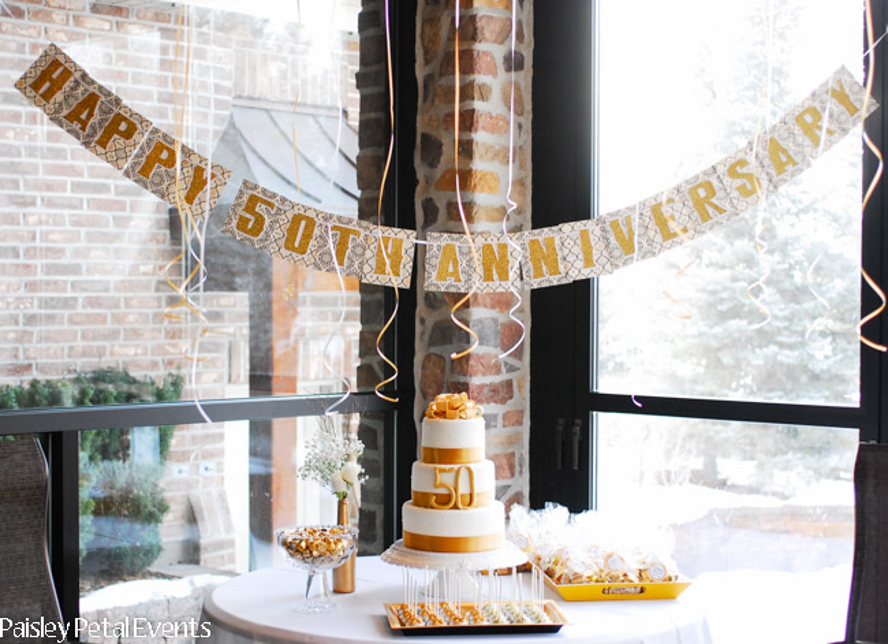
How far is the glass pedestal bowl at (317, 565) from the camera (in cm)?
227.0
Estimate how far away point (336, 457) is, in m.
2.512
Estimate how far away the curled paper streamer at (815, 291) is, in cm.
279.5
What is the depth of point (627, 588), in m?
2.326
